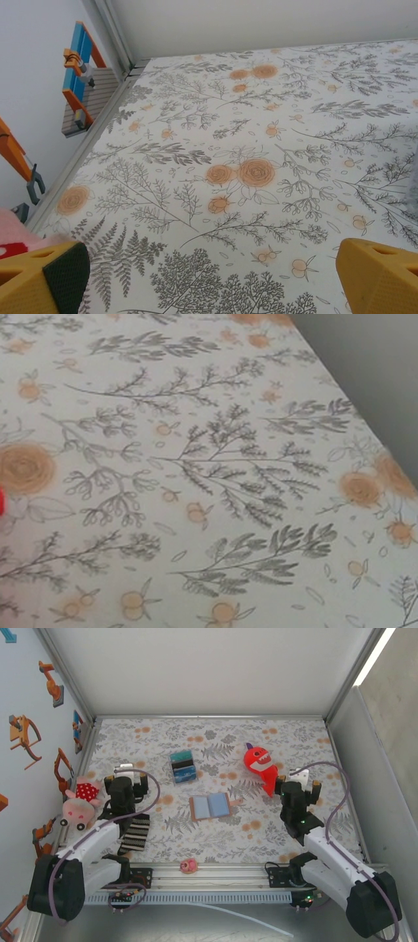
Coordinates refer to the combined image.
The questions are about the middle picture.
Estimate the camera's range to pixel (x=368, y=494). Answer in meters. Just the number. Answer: 0.360
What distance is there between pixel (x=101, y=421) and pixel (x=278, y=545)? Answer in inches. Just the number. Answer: 5.5
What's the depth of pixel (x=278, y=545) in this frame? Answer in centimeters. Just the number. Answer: 31.5
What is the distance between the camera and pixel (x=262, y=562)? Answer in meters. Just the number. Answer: 0.305
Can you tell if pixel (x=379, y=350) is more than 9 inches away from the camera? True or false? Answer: True
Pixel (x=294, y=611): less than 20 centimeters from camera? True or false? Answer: False
